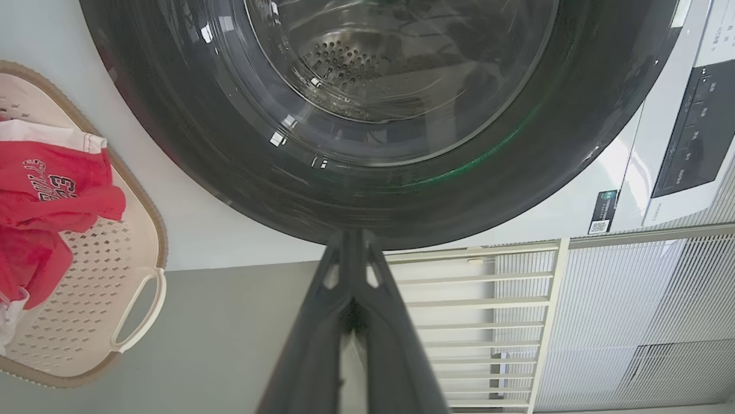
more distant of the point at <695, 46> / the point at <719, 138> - The point at <719, 138>.
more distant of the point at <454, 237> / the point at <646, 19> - The point at <454, 237>.
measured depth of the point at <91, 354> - 36 cm.
